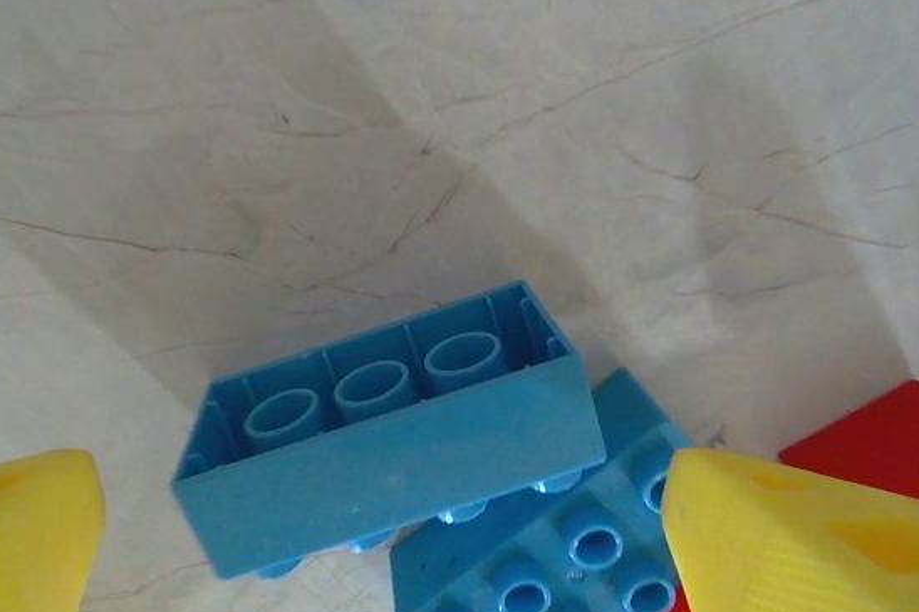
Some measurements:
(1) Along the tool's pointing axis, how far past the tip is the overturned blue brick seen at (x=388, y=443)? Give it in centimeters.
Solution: 0.6 centimeters.
